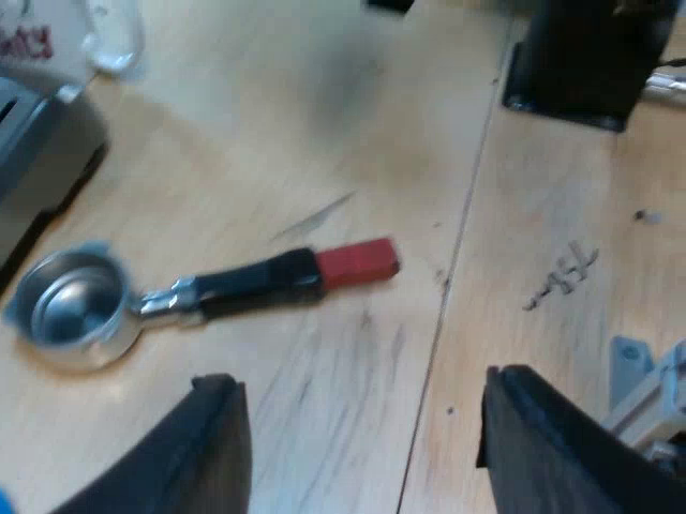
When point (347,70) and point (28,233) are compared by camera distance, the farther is point (347,70).
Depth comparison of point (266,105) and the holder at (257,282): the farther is point (266,105).
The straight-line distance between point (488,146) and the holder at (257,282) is 0.212 m.
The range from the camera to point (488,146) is 0.478 m.
